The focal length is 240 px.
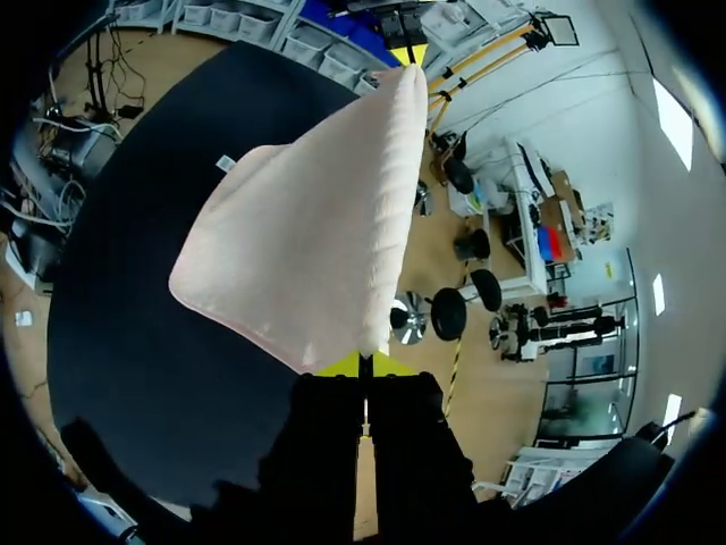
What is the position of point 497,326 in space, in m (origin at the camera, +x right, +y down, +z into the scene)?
(1.294, 0.570, 2.108)

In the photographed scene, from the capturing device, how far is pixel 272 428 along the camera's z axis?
34.0 centimetres

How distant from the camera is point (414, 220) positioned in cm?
168.9

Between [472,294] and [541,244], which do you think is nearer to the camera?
[541,244]

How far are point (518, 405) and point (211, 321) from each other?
3.40m

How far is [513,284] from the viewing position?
1405mm

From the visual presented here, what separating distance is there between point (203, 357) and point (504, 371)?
8.886 feet

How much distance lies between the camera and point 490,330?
207.6 cm

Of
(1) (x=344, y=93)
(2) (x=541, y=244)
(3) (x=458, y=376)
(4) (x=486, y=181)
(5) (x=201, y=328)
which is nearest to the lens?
(5) (x=201, y=328)

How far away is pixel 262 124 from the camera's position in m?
0.43

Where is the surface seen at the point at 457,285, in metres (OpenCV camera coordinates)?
(0.715, 0.128, 1.826)

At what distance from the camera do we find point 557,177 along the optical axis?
73.56 inches

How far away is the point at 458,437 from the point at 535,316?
133.2 centimetres

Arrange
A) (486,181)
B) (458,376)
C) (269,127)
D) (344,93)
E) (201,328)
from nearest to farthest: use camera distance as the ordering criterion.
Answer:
(201,328) → (269,127) → (344,93) → (458,376) → (486,181)

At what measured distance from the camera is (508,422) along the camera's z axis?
209.6 cm

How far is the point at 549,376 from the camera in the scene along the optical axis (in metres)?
3.04

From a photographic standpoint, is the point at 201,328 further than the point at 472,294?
No

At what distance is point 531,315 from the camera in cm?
213.0

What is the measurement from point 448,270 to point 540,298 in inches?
97.14

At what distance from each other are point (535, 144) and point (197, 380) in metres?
2.81

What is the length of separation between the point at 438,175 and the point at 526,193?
0.80 meters

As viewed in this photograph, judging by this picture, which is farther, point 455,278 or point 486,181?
point 486,181

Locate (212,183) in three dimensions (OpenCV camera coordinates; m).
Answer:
(-0.295, -0.163, 0.361)
